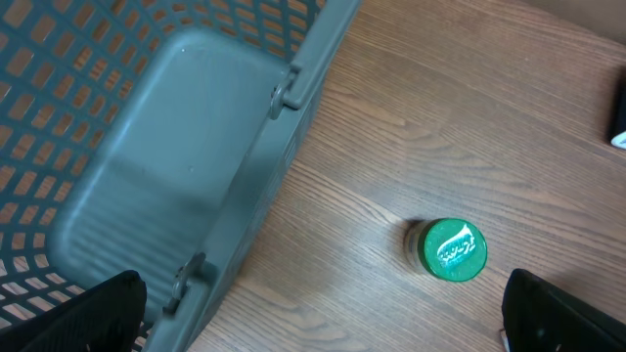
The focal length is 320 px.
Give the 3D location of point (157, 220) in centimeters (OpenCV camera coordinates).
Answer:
(-20.3, 5.7, 41.1)

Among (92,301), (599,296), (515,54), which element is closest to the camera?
(92,301)

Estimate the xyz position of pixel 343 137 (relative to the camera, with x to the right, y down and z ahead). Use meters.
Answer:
(0.041, -0.054, 0.437)

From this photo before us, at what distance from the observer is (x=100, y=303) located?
0.08 m

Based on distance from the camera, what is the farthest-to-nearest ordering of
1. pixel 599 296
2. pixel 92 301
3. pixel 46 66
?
pixel 599 296 > pixel 46 66 > pixel 92 301

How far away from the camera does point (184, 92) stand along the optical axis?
44.3 centimetres

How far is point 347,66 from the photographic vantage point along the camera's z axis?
0.46 metres

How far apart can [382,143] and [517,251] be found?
22.2 cm

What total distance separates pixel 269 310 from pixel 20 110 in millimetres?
340

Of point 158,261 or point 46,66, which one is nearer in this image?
point 46,66

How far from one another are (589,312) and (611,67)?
21.83 inches

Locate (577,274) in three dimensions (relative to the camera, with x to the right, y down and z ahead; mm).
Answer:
(334, 123, 398)

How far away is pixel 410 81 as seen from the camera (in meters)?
0.45

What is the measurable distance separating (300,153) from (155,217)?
20.8 centimetres

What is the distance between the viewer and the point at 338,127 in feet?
1.44

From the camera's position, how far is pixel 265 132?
0.16m

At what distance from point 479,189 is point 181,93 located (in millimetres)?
427

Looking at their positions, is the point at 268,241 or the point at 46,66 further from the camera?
the point at 268,241

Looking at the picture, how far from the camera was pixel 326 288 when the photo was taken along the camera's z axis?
0.40 meters

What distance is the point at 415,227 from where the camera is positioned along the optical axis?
1.285ft

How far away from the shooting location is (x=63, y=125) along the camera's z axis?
0.36 metres

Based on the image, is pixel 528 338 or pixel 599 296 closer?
pixel 528 338

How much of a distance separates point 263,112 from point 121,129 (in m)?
0.19
